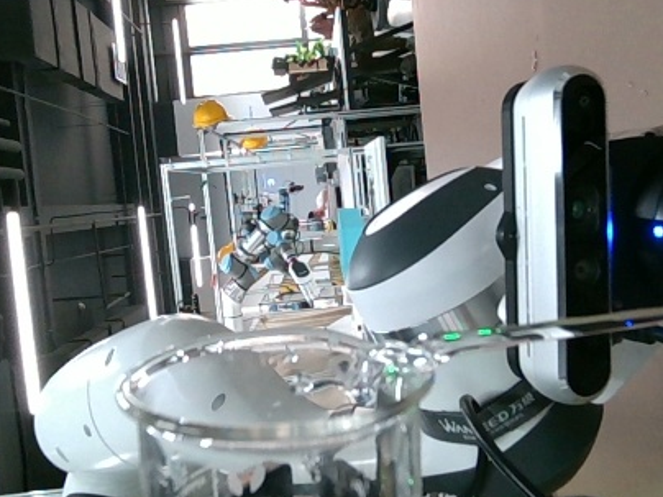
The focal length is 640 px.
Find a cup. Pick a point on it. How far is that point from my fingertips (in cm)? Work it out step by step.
Where the fingertips would meet: pixel (309, 465), depth ≈ 16.4 cm
Cup: pixel (279, 437), depth ≈ 9.8 cm
Ahead = object depth − fingertip depth = 9.8 − 16.4 = -6.6 cm
Right of the fingertips ≈ 0.0 cm
Down from the fingertips ≈ -2.8 cm
Straight-line distance = √(ahead² + right² + down²) = √((-6.6)² + 0.0² + (-2.8)²) = 7.2 cm
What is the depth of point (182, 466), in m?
0.10
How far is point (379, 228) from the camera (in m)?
0.27
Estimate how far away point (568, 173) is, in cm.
17.7
